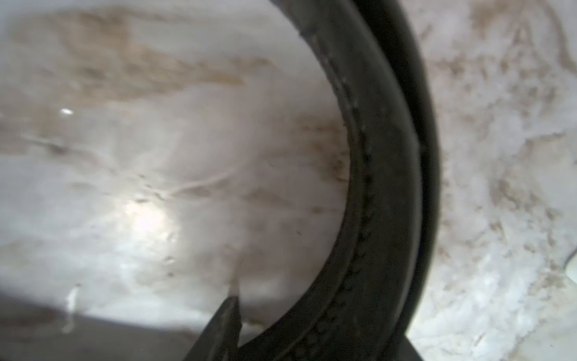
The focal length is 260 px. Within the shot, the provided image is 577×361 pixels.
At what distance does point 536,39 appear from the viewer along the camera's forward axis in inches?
3.01

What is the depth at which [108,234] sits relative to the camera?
0.081 metres

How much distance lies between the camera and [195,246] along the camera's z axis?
8.7 cm

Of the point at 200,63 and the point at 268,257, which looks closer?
the point at 200,63

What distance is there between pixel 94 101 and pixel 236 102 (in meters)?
0.034

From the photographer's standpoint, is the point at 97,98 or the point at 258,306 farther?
the point at 258,306

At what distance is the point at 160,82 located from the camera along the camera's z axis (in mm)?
67

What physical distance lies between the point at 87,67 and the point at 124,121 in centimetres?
1.4

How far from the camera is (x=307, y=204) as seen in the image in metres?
0.088

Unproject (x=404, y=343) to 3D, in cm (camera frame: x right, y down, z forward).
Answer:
(3.2, 4.1, 7.3)

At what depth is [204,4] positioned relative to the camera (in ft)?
0.202

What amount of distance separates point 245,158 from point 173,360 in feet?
0.262

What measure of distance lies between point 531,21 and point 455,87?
0.029 meters

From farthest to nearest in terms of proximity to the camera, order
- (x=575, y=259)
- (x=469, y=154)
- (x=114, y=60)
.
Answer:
(x=575, y=259), (x=469, y=154), (x=114, y=60)

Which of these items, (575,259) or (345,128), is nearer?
(345,128)

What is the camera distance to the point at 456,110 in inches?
3.23

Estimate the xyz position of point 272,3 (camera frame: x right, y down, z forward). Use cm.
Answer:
(-0.4, -4.1, 6.3)

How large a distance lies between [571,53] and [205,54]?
11.6 cm

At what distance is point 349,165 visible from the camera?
8.4 cm

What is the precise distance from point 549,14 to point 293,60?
8.1cm

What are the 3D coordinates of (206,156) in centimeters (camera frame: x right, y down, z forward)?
(-2.3, -0.7, 7.6)

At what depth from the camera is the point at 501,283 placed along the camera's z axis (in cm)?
12.1

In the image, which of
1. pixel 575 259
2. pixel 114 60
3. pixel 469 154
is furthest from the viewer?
pixel 575 259
